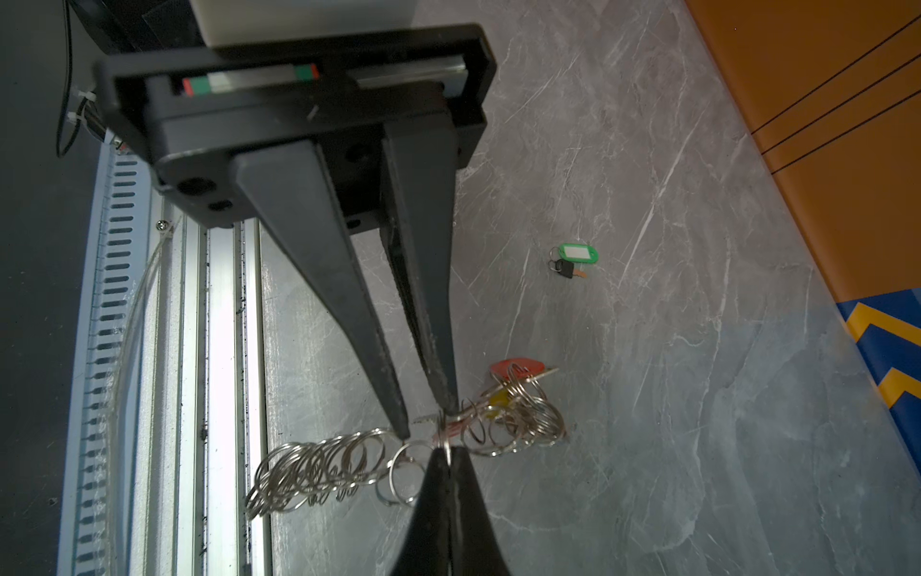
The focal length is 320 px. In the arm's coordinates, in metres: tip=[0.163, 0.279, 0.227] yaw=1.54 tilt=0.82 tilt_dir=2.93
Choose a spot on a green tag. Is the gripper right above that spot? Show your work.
Green tag: at (577, 253)
Going straight down, the gripper lands at: (400, 419)
Offset right in the picture ≈ 0.198 m
Offset up in the picture ≈ 0.167 m
Picture right, in the arm's axes = (cos(yaw), sin(yaw)) = (cos(1.54), sin(1.54)) = (0.031, 1.000)
Picture up, in the arm's axes = (-sin(yaw), cos(yaw)) = (-1.000, 0.031)
Move = offset right × picture right + offset up × picture up = 0.198 × (0.031, 1.000) + 0.167 × (-1.000, 0.031) = (-0.161, 0.203) m
New position = tip + move = (0.163, 0.279) + (-0.161, 0.203) = (0.002, 0.482) m
Length of the move = √((-0.161)² + 0.203²) = 0.259 m
Lined up (within 0.02 m)? 0.259 ≥ 0.02, so no
